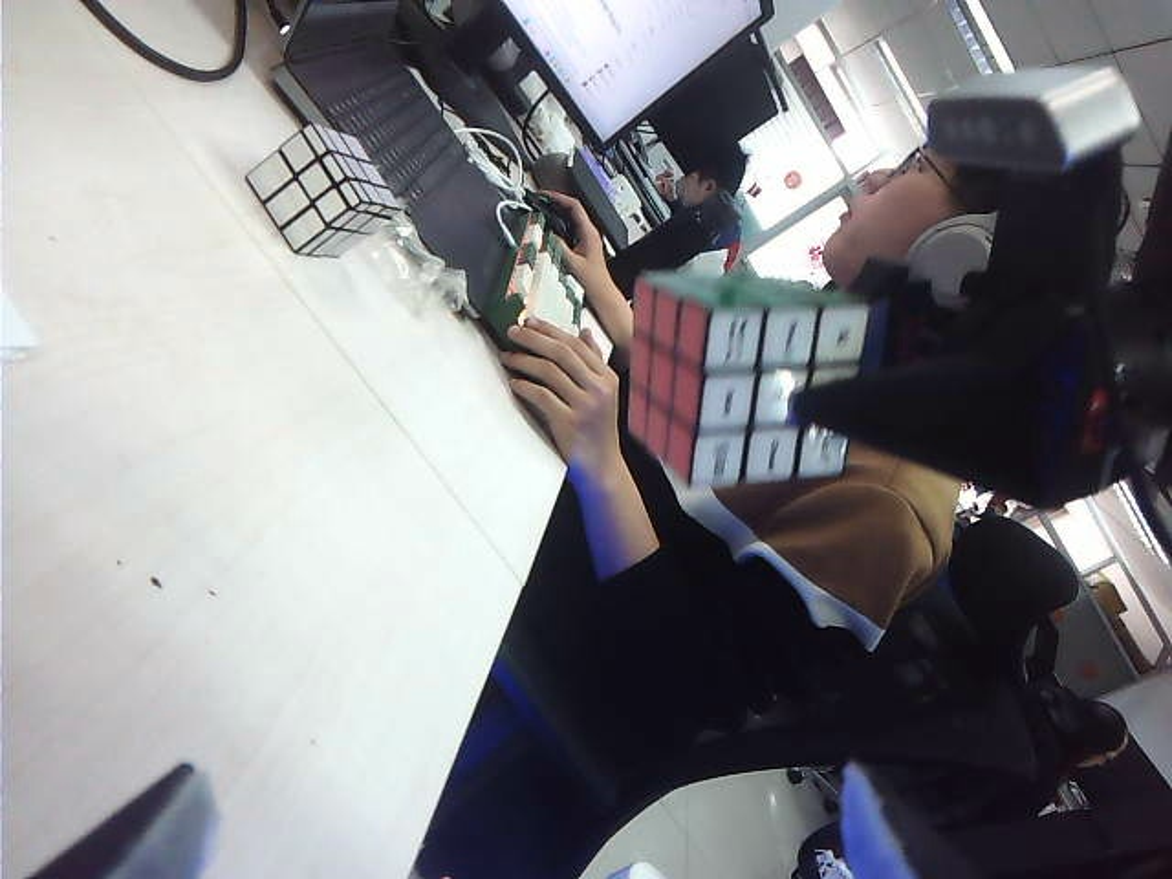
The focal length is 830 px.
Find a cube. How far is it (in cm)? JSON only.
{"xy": [319, 187], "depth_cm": 51.2}
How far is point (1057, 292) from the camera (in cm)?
28.4
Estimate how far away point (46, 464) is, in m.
0.29
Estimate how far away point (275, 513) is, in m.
0.38
